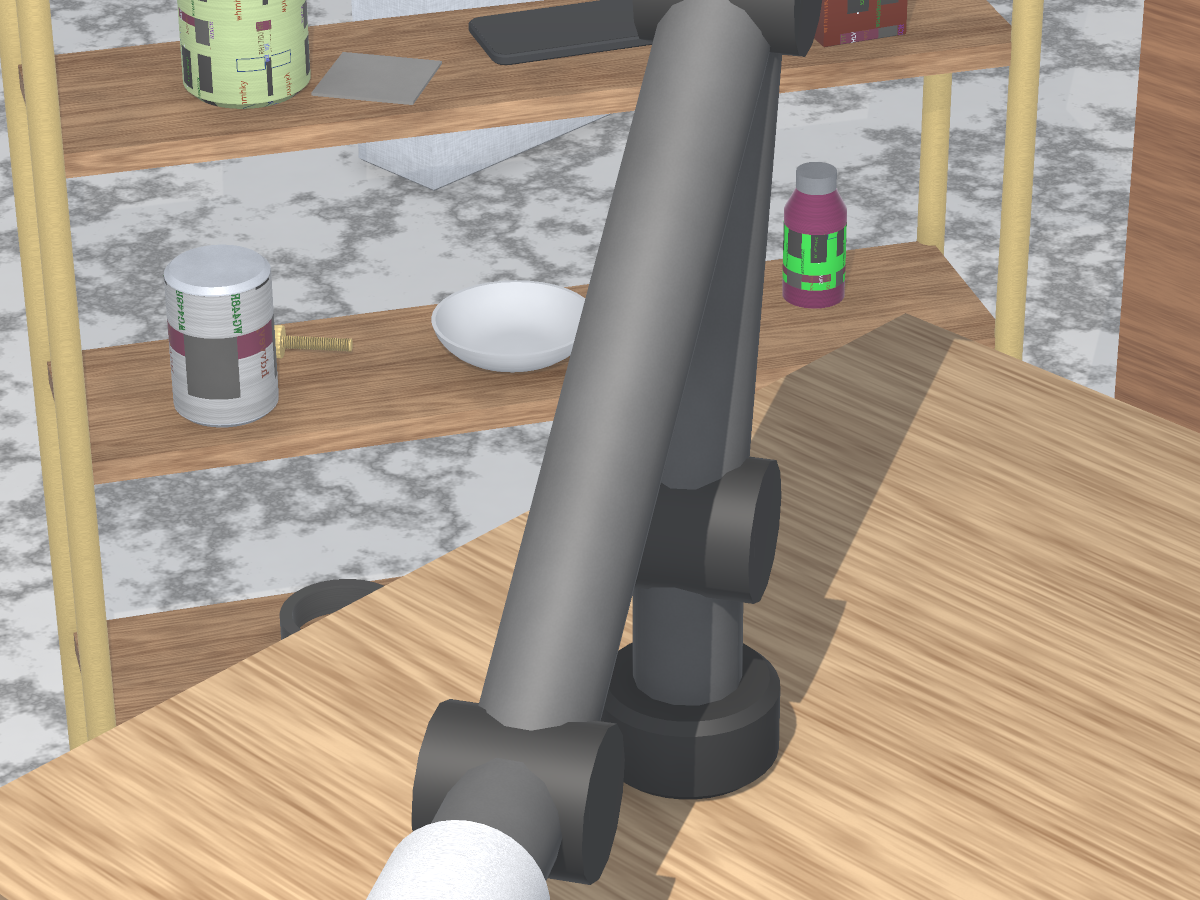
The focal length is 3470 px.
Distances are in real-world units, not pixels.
What's the straight distance from the point at 178,69 over to the point at 839,188? Answer in a sentence.
Answer:
Measured point to point, the point at 178,69 and the point at 839,188 are 1.59 m apart.
What's the straight distance from the point at 521,50 over to the point at 637,351? Answer in a sentence.
Answer:
Measured point to point, the point at 521,50 and the point at 637,351 are 1.25 m apart.
What's the straight distance from the point at 665,636 over to the point at 743,440? Answer in a sentence.
Answer:
Measured point to point, the point at 665,636 and the point at 743,440 are 0.08 m apart.
From the camera, how far is the point at 839,188? Answer in a sentence.
Answer:
The distance between the lens and the point at 839,188 is 3.88 m.
For this image, is the camera closer to the point at 665,636 or not, when compared with the point at 521,50? True or false?
Answer:
true
Estimate the camera's range to the point at 178,69. Answer in a sentence.
Answer:
The camera's distance to the point at 178,69 comes out to 2.39 m.
